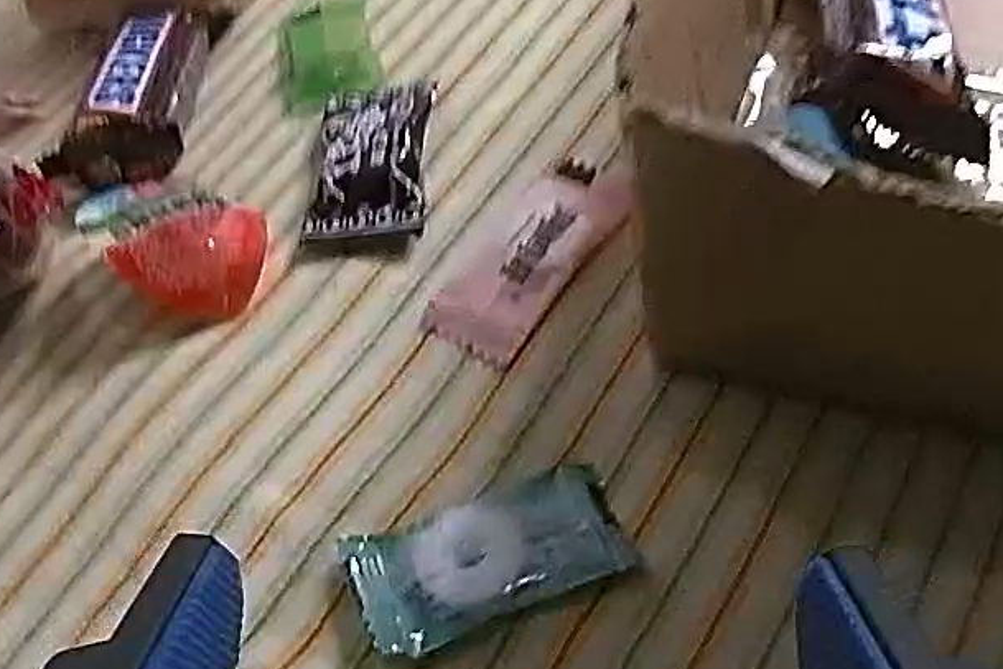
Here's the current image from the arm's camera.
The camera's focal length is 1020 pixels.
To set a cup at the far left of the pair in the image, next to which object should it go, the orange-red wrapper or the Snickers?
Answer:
the orange-red wrapper
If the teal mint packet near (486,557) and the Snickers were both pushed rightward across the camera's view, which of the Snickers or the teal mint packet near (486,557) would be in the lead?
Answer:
the Snickers
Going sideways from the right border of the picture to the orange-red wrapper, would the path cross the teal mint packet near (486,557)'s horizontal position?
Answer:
yes
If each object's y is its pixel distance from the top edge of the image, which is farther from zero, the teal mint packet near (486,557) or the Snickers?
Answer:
the teal mint packet
